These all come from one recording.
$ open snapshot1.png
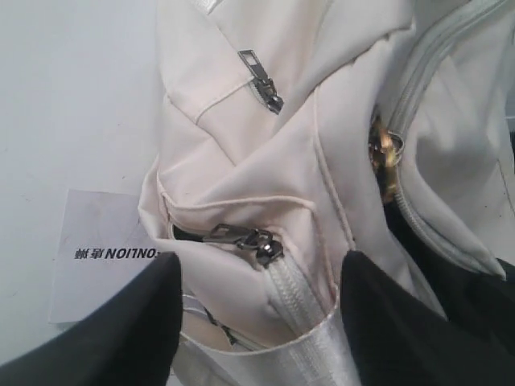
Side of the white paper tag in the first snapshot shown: left.
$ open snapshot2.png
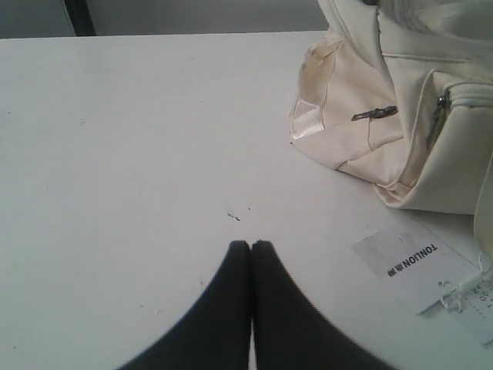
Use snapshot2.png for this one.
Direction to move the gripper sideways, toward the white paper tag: right.
